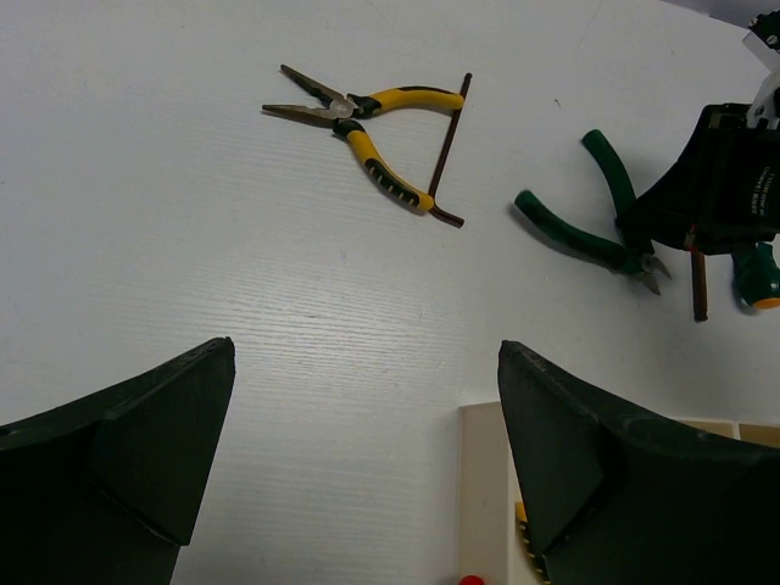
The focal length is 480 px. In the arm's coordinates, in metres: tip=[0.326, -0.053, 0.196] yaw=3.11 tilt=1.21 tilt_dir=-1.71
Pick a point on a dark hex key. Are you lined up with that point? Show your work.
Dark hex key: at (446, 146)
Where the gripper would land if lowered vertically: (298, 404)
Error right in the picture ≈ 0.108 m
Error up in the picture ≈ 0.215 m
Picture right, in the arm's axes = (cos(yaw), sin(yaw)) = (cos(3.11), sin(3.11)) = (-1.000, 0.032)
Picture up, in the arm's axes = (-sin(yaw), cos(yaw)) = (-0.032, -1.000)
Move = error right × picture right + error up × picture up = 0.108 × (-1.000, 0.032) + 0.215 × (-0.032, -1.000) = (-0.115, -0.212) m
Goal = tip + move = (0.326, -0.053) + (-0.115, -0.212) = (0.211, -0.265) m
Length of the move = √((-0.115)² + (-0.212)²) = 0.241 m
Lined up (within 0.02 m)? 0.241 ≥ 0.02, so no
